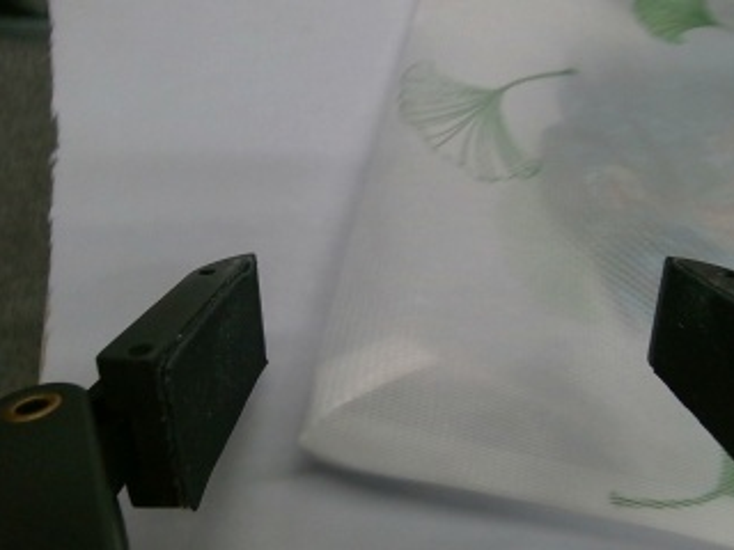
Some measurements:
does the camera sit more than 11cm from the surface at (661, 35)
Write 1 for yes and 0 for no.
1
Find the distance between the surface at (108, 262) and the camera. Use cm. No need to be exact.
13cm
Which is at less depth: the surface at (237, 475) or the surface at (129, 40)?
the surface at (237, 475)
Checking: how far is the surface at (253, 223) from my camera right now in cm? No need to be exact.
14cm
